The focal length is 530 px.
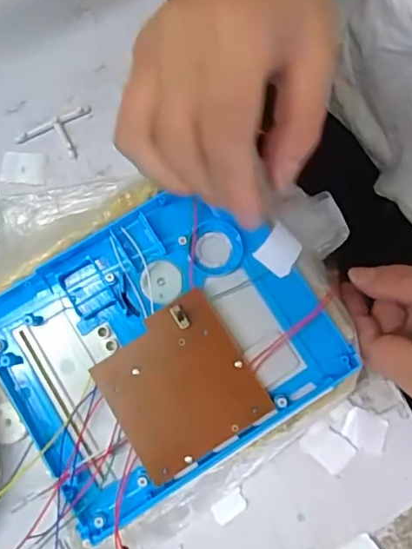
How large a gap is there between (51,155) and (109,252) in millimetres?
88

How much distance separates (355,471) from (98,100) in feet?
0.903

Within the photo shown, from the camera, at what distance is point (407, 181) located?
0.341 m

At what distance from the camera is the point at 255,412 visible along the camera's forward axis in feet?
0.934

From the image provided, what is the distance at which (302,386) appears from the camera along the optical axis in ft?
0.973

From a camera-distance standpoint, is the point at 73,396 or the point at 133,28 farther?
the point at 133,28

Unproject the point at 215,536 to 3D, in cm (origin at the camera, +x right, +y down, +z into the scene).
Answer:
(0.3, 14.6, 31.3)

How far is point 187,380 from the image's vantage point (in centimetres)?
28.3

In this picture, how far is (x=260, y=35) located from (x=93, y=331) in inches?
6.82

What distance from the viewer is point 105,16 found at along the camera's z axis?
1.130 ft

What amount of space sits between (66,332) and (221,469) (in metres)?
0.107

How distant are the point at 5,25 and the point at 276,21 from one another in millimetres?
225

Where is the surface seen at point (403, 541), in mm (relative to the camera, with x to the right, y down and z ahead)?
(107, 147, 323)

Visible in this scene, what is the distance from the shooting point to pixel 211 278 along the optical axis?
0.299 meters

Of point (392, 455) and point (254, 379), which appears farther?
point (392, 455)

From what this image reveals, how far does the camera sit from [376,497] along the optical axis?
12.76 inches

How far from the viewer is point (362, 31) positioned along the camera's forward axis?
0.335 m

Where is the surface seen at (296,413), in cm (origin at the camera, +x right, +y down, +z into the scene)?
(4.4, 6.9, 28.5)

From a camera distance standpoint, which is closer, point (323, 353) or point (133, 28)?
point (323, 353)

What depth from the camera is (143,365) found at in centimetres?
28.1

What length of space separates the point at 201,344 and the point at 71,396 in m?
0.074
